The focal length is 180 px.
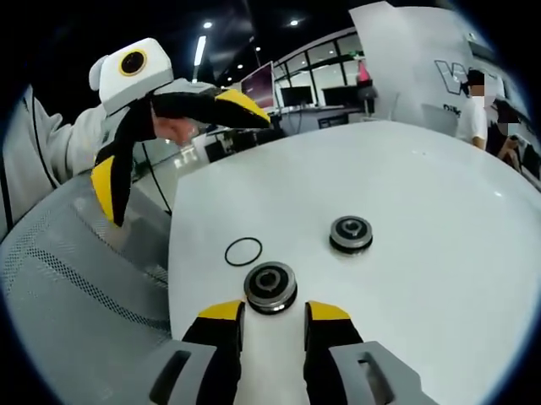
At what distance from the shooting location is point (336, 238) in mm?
155

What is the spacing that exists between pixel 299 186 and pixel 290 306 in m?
0.205

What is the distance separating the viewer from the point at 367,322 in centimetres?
9.9

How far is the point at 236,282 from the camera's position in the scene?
0.520ft

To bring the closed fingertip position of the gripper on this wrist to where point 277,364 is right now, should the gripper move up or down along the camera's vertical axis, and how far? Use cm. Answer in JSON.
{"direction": "down", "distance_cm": 4.1}

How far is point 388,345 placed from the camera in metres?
0.078

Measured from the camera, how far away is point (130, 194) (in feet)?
0.827

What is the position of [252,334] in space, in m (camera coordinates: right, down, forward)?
(-0.016, 0.092, 0.113)

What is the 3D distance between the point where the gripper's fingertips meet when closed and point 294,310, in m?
0.019

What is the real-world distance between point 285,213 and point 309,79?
4251 mm

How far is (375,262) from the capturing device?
140 millimetres

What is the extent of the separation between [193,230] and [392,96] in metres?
2.421

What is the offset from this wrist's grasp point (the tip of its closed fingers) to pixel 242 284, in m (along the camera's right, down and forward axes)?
(-0.033, 0.004, 0.030)

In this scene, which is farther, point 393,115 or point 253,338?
point 393,115

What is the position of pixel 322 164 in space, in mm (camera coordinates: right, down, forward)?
(104, -105, 355)

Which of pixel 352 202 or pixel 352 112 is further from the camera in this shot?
pixel 352 112

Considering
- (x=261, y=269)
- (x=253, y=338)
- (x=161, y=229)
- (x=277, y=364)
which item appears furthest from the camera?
(x=161, y=229)

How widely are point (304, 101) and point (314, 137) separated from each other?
230.6 centimetres

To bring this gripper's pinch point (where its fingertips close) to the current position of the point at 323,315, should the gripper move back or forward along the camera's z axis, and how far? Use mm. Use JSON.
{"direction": "back", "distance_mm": 44}

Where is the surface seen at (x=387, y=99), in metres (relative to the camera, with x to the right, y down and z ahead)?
(1.407, -1.402, 1.517)

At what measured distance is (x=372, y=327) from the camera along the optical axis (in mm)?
94

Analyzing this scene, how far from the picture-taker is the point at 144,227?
24.9cm

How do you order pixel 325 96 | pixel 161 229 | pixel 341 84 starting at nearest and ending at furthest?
pixel 161 229 < pixel 341 84 < pixel 325 96

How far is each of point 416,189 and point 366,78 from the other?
2362 millimetres

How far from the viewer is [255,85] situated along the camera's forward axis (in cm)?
68.9

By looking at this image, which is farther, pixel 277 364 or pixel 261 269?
pixel 261 269
